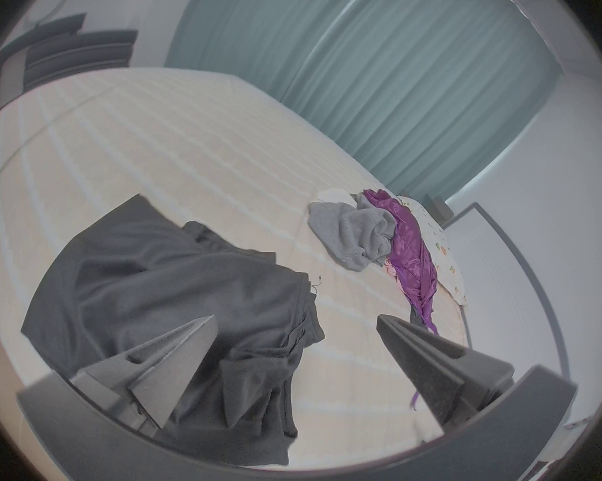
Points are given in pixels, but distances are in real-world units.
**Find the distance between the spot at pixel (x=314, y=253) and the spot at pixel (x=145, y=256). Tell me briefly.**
approx 25.8cm

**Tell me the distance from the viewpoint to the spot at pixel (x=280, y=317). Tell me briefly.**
The spot at pixel (x=280, y=317) sits about 20.1cm away.

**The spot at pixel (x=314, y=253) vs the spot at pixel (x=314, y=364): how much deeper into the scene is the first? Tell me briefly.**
11.7cm, approximately.

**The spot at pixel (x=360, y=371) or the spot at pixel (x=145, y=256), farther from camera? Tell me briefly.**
That's the spot at pixel (x=360, y=371).

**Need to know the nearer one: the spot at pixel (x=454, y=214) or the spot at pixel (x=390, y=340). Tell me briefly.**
The spot at pixel (x=390, y=340) is in front.

